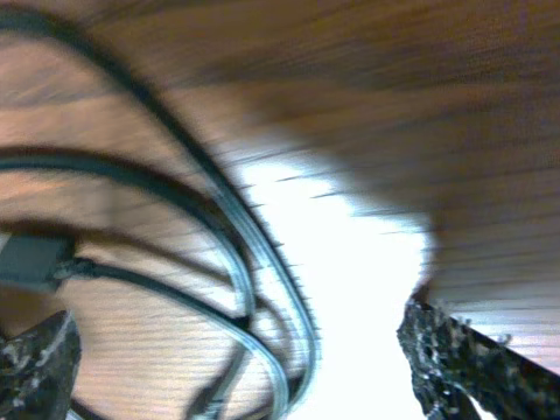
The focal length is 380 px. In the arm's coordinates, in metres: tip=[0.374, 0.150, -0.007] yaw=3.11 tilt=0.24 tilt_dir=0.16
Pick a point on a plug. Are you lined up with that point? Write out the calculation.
Plug: pixel (23, 260)
Going straight down, the gripper lands at: (246, 323)
Error right in the image ≈ -0.063 m
Error up in the image ≈ 0.012 m
Image right, in the arm's axes = (cos(yaw), sin(yaw)) = (cos(3.11), sin(3.11)) = (-1.000, 0.032)
Image up, in the arm's axes = (-sin(yaw), cos(yaw)) = (-0.032, -1.000)
Move = error right * image right + error up * image up = -0.063 * (-1.000, 0.032) + 0.012 * (-0.032, -1.000) = (0.063, -0.014) m
Target = tip + move = (0.374, 0.150) + (0.063, -0.014) = (0.437, 0.136) m
Distance to move = sqrt(0.063^2 + (-0.014)^2) = 0.065 m
Lined up (within 0.02 m)? 0.065 >= 0.02, so no
